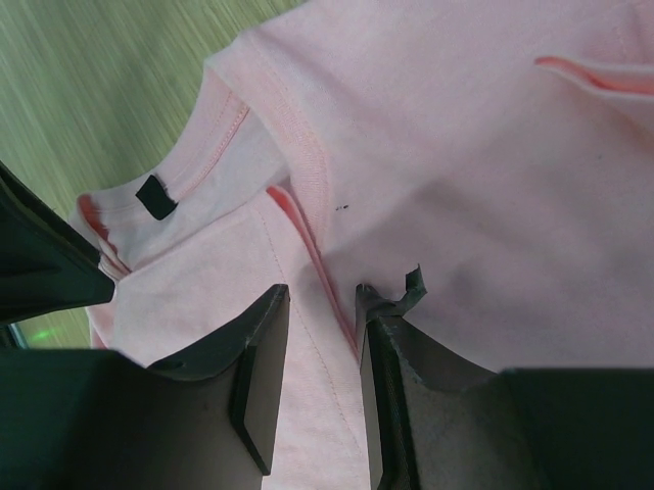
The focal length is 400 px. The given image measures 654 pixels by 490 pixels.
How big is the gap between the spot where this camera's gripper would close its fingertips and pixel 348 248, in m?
0.020

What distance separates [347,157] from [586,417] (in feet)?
0.404

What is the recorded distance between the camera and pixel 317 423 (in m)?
0.175

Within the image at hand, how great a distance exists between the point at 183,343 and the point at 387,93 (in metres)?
0.152

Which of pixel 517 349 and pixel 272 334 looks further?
pixel 517 349

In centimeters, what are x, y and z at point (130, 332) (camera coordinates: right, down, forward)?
(-10.6, 4.7, 21.2)

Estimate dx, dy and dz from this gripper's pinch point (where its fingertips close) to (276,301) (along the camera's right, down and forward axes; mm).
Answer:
(-13, -1, -29)

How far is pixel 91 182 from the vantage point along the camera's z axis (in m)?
0.240

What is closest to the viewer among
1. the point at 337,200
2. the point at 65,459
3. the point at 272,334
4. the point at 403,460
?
the point at 65,459

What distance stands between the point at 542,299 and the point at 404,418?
78 mm

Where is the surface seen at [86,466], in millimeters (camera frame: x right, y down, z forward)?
(-20, 18, 33)

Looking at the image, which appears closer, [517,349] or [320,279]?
[517,349]

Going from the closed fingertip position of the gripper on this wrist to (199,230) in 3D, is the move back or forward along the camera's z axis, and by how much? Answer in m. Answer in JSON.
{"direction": "forward", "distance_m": 0.045}

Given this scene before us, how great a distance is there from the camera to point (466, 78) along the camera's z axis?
0.392ft

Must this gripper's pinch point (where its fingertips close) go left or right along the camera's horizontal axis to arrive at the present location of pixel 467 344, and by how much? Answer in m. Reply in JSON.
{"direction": "right", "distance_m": 0.049}

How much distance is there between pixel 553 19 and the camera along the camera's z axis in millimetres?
106

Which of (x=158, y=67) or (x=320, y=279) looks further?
(x=158, y=67)

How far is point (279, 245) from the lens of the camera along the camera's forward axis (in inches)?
6.67

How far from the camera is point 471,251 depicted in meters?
0.128

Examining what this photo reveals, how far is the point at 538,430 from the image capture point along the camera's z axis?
0.101 feet

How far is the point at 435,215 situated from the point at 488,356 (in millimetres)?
49

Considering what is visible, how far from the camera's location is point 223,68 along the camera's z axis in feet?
0.518

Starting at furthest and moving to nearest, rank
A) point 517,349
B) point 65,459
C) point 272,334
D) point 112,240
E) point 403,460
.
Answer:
point 112,240, point 517,349, point 272,334, point 403,460, point 65,459

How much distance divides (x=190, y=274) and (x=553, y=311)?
16.1 centimetres

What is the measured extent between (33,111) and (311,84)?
0.737 ft

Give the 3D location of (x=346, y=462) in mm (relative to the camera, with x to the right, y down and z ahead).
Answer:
(8, 94, 170)

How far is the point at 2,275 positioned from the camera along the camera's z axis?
173mm
